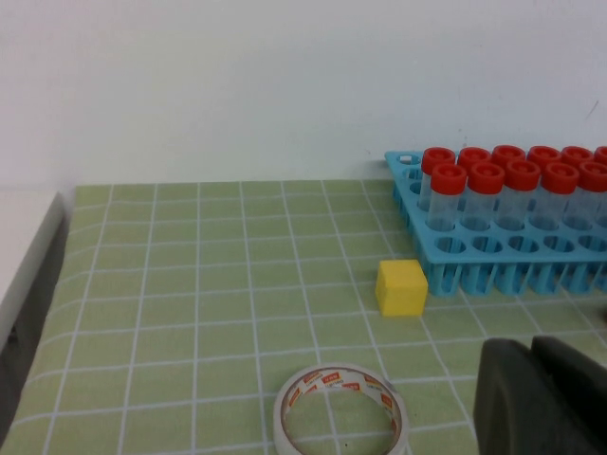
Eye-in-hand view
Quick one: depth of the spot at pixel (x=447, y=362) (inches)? Approximately 17.9 inches
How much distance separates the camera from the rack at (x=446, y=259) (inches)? Approximately 19.1 inches
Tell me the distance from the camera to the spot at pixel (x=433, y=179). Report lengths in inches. Approximately 19.6 inches
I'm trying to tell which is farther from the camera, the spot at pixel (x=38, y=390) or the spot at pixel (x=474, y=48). The spot at pixel (x=474, y=48)
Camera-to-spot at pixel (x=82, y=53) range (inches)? Approximately 22.5 inches
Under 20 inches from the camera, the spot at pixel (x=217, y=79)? Nope
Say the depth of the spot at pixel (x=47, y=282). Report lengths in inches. Approximately 24.9 inches
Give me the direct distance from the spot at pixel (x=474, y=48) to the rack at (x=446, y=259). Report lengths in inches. Approximately 10.2 inches
